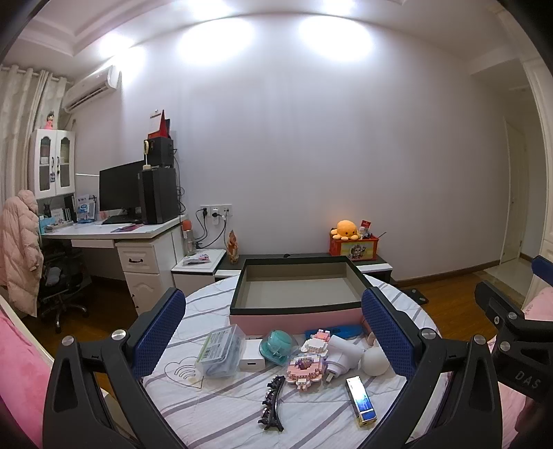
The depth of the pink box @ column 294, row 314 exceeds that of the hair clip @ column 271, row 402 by 14.1 centimetres.
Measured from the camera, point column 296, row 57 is 128.0 centimetres away.
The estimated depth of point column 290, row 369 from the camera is 24.8 centimetres.
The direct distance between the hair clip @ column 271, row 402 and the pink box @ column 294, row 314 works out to 16.2 centimetres.
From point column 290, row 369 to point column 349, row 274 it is 32.6 centimetres.
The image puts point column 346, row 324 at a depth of 34.3 centimetres.
